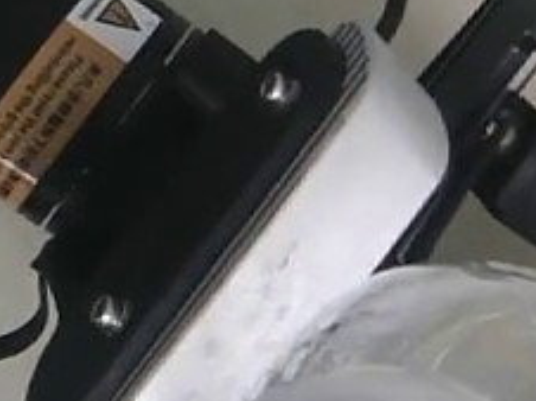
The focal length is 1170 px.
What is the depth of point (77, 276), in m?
0.233
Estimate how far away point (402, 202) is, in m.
0.193
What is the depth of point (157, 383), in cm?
18.8
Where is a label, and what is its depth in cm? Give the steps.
Position in the image: (74, 72)
Opposite edges: (25, 67), (89, 116)
Size in the image = sqrt((89 - 25)^2 + (116 - 67)^2) = 81 px
Actual size: about 1.6 cm
Distance from the camera = focal length * actual size / size in the image = 1170 * 1.6 / 81 = 23.1 cm
